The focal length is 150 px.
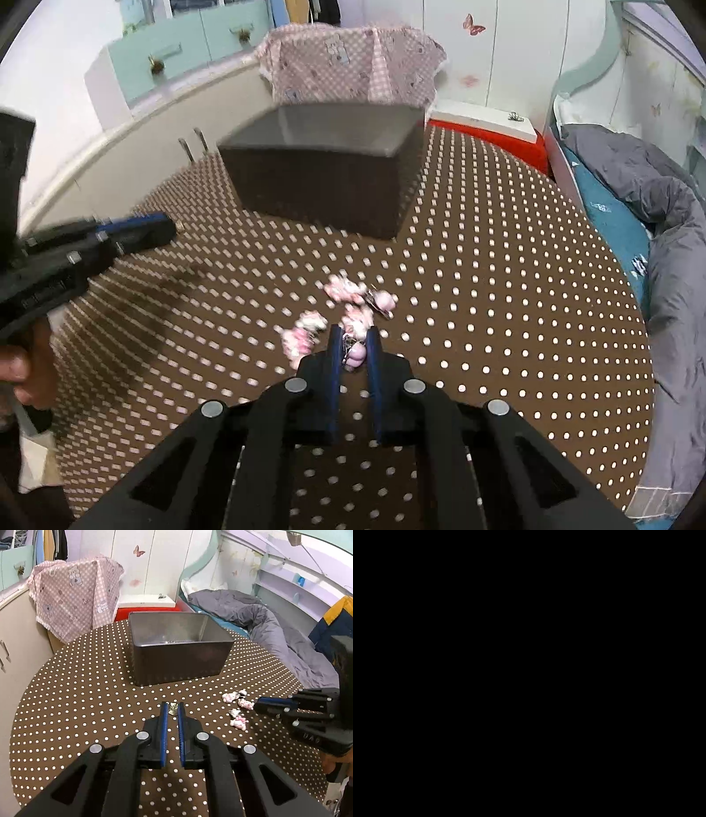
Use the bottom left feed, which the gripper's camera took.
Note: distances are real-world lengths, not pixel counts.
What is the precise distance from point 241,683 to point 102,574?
90.5cm

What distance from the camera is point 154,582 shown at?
1.425 metres

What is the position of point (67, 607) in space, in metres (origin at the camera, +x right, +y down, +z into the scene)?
(-0.663, -0.399, 0.688)

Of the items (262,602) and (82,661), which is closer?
(82,661)

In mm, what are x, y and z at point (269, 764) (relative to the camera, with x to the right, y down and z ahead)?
(41, 41, 49)

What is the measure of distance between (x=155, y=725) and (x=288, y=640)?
1.323m

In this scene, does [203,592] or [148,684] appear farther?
[203,592]

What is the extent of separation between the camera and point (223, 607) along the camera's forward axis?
1194 mm

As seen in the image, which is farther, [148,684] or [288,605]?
[288,605]

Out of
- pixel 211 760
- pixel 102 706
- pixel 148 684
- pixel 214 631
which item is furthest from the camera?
pixel 214 631

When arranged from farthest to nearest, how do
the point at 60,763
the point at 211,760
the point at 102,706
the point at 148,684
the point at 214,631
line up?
the point at 214,631, the point at 148,684, the point at 102,706, the point at 60,763, the point at 211,760

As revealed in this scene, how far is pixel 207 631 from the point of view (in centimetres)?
26.6

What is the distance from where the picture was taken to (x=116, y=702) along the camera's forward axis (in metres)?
0.178

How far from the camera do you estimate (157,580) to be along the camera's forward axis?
1422mm

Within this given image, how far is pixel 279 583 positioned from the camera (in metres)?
1.332

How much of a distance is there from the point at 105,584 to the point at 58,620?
1.248ft

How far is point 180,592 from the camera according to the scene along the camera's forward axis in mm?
1515

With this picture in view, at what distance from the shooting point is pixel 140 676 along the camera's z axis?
0.193m

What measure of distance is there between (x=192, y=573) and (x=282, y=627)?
1.115 m

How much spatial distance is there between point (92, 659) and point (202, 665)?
0.174 m

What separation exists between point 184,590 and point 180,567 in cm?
29.4

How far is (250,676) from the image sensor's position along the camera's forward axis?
0.264m

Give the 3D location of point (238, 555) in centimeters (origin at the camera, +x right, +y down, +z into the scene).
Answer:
(80.2, -148.4, 136.2)
